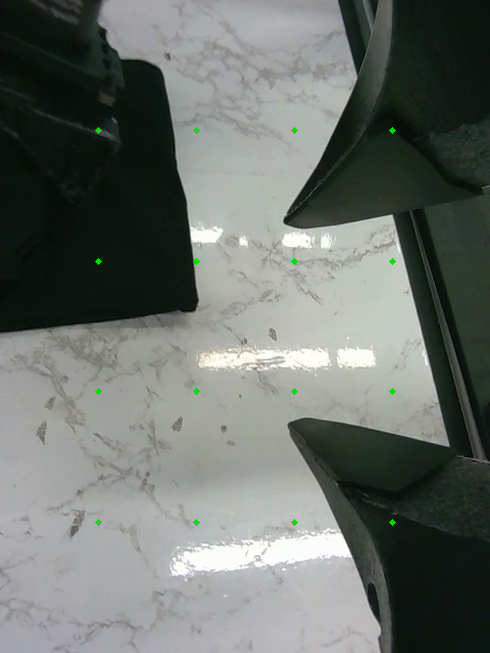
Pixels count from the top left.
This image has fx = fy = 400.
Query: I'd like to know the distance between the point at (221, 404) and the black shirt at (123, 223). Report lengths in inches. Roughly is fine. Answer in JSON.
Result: {"result_in": 7}
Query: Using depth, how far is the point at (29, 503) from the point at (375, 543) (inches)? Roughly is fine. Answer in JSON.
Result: {"result_in": 10}
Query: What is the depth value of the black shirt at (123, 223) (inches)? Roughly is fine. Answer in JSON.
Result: {"result_in": 13}
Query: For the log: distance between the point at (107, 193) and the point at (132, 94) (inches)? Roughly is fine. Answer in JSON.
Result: {"result_in": 4}
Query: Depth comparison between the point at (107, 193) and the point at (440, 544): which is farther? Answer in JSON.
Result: {"result": "point at (107, 193)"}
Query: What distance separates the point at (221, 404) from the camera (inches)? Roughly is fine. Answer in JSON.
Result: {"result_in": 12}
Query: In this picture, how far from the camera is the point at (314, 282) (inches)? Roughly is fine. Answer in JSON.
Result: {"result_in": 14}
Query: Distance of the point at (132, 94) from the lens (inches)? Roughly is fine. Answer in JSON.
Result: {"result_in": 15}
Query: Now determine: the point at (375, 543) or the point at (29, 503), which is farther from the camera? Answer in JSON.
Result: {"result": "point at (29, 503)"}
